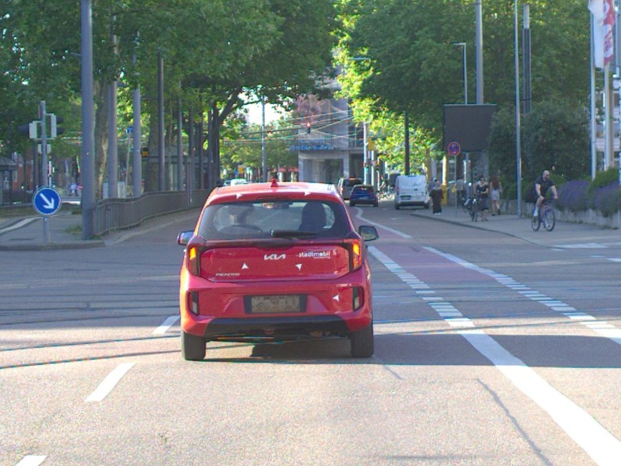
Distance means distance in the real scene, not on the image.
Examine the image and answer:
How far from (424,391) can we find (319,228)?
2.96 meters

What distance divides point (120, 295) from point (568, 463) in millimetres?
16033

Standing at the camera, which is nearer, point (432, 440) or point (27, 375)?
point (432, 440)

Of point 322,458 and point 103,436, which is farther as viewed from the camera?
point 103,436

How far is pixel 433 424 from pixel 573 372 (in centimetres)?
340

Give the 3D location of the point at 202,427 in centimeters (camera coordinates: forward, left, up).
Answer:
(1205, 62, -111)

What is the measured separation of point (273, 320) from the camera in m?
16.6

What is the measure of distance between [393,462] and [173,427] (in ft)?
6.33

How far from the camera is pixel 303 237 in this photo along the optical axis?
1667 centimetres

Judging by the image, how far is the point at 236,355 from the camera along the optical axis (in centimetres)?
1727

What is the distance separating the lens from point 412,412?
12.8m

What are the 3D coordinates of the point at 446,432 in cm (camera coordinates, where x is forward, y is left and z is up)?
(1188, -77, -112)

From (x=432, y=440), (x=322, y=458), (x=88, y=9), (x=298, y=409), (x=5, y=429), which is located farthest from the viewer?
(x=88, y=9)

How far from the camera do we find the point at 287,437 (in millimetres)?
11635

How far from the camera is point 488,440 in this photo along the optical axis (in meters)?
11.4

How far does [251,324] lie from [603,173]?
170ft

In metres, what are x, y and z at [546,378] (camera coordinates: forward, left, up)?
(14.96, -1.69, -1.04)

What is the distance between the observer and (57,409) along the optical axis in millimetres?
13334

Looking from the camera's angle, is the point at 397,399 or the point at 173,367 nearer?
the point at 397,399

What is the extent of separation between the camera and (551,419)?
40.3 ft

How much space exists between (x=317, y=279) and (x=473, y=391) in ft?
9.47

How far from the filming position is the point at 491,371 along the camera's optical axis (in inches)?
616

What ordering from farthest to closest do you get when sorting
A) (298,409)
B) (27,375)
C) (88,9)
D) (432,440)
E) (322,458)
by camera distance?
(88,9)
(27,375)
(298,409)
(432,440)
(322,458)
